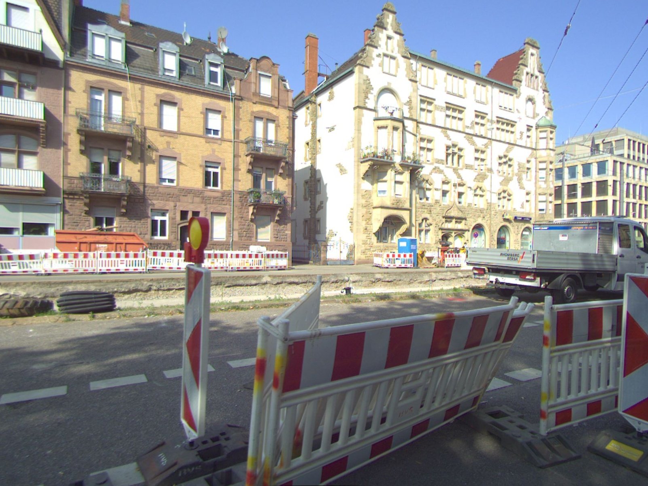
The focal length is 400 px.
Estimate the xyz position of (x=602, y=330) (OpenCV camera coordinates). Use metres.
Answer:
(2.28, 0.69, 3.28)

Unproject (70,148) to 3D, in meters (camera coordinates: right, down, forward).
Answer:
(-14.66, -5.22, 22.91)

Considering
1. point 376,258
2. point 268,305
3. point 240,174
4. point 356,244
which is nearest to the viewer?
point 268,305

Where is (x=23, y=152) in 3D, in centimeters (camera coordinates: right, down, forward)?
(-1671, -485, 2201)

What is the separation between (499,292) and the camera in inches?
453

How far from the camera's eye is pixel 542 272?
1035 cm

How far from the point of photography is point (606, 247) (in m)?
10.9

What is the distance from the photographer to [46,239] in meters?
22.5

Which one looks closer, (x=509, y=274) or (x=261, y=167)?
(x=509, y=274)

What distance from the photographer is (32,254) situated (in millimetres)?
17693

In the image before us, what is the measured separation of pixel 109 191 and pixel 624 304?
82.9 feet

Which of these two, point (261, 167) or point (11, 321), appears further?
point (261, 167)

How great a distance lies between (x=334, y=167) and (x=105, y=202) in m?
18.9

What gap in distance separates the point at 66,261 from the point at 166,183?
297 inches

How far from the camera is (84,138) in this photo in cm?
2323

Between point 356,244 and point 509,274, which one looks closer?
point 509,274

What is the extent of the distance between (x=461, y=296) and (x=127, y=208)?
841 inches

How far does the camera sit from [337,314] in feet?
24.8

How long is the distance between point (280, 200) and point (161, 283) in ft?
52.6

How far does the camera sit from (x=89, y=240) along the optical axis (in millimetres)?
19784

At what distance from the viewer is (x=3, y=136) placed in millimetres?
21584

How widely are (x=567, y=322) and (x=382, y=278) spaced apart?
1696 cm

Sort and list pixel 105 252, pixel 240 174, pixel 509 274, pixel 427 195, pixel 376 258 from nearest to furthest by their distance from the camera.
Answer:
pixel 509 274
pixel 105 252
pixel 240 174
pixel 376 258
pixel 427 195
